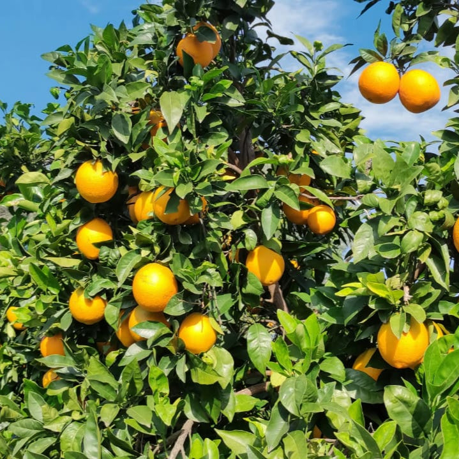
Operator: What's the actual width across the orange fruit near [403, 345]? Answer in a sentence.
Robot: The orange fruit near [403, 345] has a width of 8 centimetres.
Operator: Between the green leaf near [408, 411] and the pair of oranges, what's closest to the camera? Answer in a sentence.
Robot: From the camera's viewpoint, the closer of the green leaf near [408, 411] and the pair of oranges is the green leaf.
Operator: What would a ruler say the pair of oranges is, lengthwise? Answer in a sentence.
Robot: The physical length of the pair of oranges comes to roughly 15 centimetres.
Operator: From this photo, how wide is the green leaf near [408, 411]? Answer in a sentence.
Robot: The width across the green leaf near [408, 411] works out to 5 centimetres.
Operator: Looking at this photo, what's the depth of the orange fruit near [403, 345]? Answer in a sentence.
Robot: The camera sees the orange fruit near [403, 345] at a depth of 122 centimetres.
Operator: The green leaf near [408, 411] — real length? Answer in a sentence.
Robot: The span of the green leaf near [408, 411] along its longest direction is 9 centimetres.
